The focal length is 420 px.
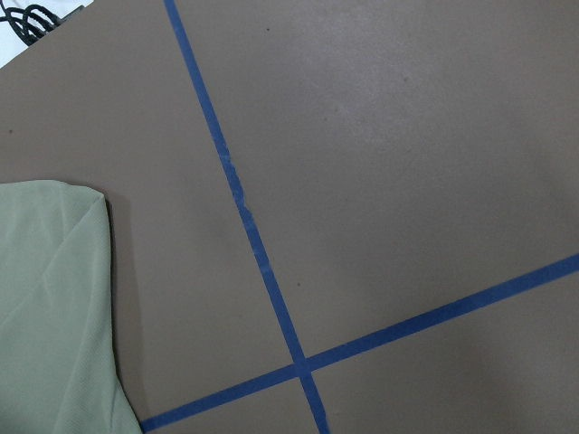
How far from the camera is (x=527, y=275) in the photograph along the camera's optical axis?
0.273 meters

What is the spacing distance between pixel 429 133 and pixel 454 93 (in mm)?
34

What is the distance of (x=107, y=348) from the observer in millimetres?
354

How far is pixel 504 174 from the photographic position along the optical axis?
11.24 inches

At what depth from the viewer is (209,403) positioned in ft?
1.085

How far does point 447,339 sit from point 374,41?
0.749ft

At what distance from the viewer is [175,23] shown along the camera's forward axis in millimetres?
390

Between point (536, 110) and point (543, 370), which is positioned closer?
point (543, 370)

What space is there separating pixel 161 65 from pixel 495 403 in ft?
1.255

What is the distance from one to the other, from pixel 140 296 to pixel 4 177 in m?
0.214

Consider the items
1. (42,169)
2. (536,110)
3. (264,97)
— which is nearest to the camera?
(536,110)

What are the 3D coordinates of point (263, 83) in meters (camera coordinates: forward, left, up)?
(0.353, 0.023, 0.111)

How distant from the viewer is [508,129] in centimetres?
28.8

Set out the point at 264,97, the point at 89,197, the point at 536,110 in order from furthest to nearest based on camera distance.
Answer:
the point at 89,197, the point at 264,97, the point at 536,110

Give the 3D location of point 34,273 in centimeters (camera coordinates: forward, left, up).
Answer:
(40.5, 24.8, -5.6)

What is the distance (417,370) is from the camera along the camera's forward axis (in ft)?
0.940

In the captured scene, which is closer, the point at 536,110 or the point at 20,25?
the point at 536,110

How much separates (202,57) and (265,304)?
22.5 centimetres

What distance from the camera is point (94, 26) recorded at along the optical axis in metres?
0.422

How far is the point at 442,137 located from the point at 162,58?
26.2 cm

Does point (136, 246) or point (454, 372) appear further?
point (136, 246)

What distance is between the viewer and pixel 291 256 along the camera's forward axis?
325mm

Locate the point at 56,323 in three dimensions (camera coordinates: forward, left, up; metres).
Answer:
(0.386, 0.217, -0.100)
